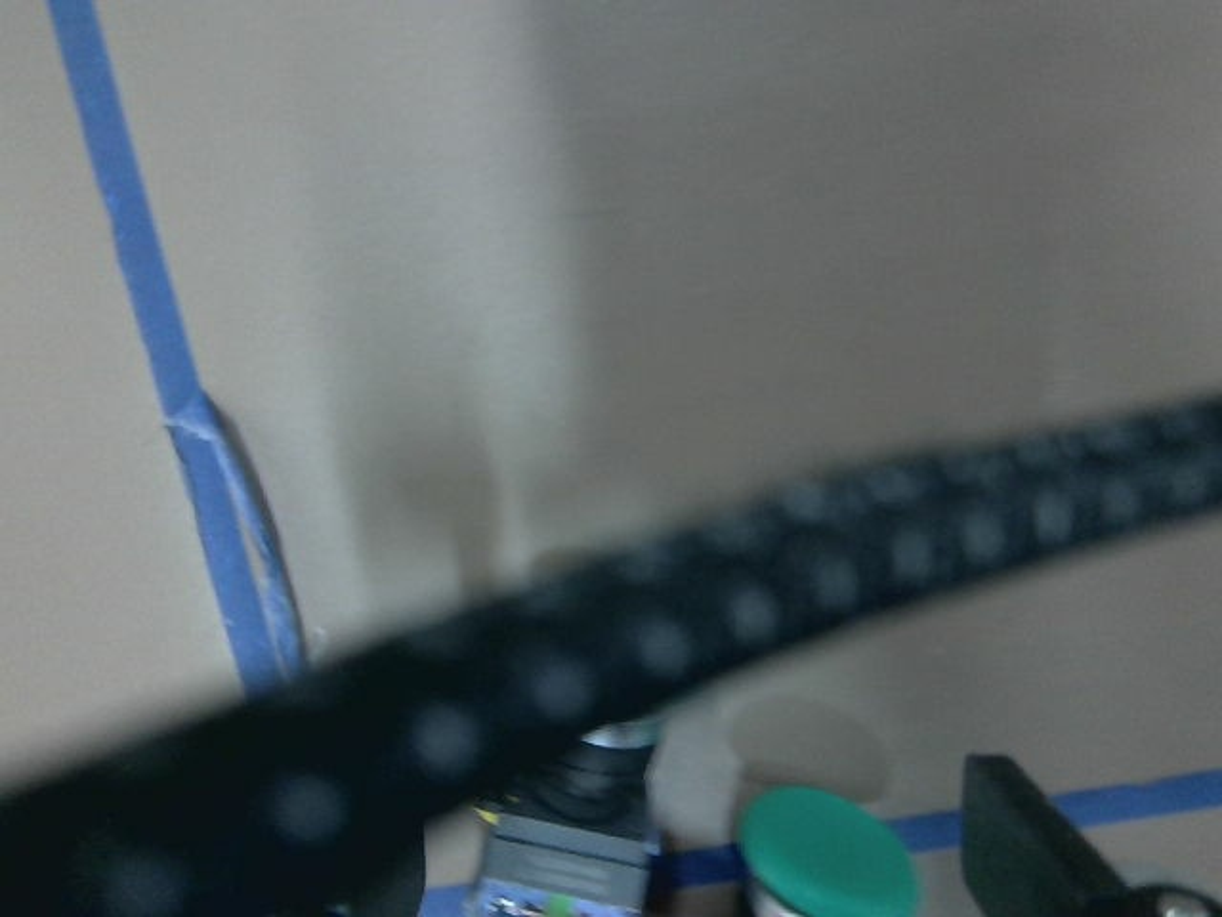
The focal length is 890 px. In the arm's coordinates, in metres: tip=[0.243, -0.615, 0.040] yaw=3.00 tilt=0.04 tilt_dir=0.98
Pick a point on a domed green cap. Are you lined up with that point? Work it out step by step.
Domed green cap: pixel (821, 854)
Going straight down, the gripper lands at: (675, 680)
Gap right in the picture ~ 0.030 m
Gap up in the picture ~ -0.030 m
Picture right, in the arm's axes = (cos(yaw), sin(yaw)) = (cos(3.00), sin(3.00)) = (-0.990, 0.141)
Picture up, in the arm's axes = (-sin(yaw), cos(yaw)) = (-0.141, -0.990)
Move = gap right * picture right + gap up * picture up = 0.030 * (-0.990, 0.141) + (-0.030) * (-0.141, -0.990) = (-0.025, 0.034) m
New position = tip + move = (0.243, -0.615) + (-0.025, 0.034) = (0.218, -0.581) m
Distance to move = sqrt((-0.025)**2 + 0.034**2) = 0.042 m
Lined up (within 0.02 m)? 0.042 >= 0.02, so no
